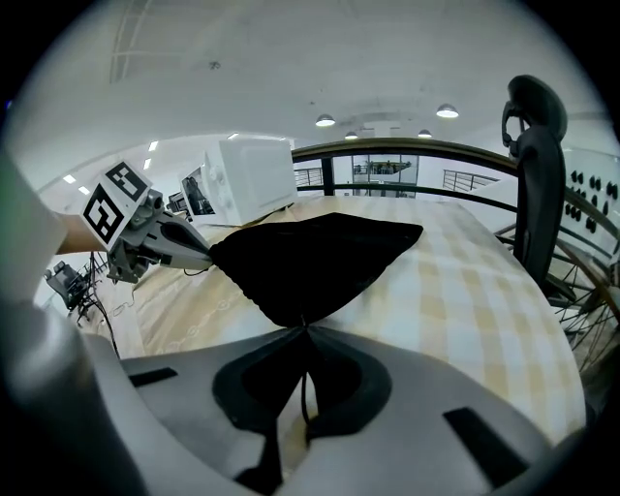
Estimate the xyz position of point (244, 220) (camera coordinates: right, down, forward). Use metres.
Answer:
(-0.189, -0.099, 0.394)

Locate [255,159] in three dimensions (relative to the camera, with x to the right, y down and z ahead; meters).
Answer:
(-0.161, -0.279, 0.370)

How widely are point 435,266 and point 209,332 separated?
0.307 m

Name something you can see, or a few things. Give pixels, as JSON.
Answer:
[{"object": "bag", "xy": [311, 256]}]

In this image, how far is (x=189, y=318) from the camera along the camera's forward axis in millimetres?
148

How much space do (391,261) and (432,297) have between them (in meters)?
0.075

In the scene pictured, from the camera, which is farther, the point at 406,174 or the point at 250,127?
the point at 406,174

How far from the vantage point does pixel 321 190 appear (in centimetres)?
87.1

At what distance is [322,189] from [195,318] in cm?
84.4

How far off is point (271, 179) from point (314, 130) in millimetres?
6012

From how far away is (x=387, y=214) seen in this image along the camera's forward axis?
1.251 feet

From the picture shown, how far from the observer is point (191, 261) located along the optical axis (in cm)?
17.2

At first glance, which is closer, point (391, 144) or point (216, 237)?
point (216, 237)

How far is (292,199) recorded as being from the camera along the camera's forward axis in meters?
0.556

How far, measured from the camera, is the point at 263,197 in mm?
429

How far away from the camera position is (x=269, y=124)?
3.272 m

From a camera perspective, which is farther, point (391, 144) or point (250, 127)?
point (250, 127)

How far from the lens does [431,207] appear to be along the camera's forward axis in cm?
41.3
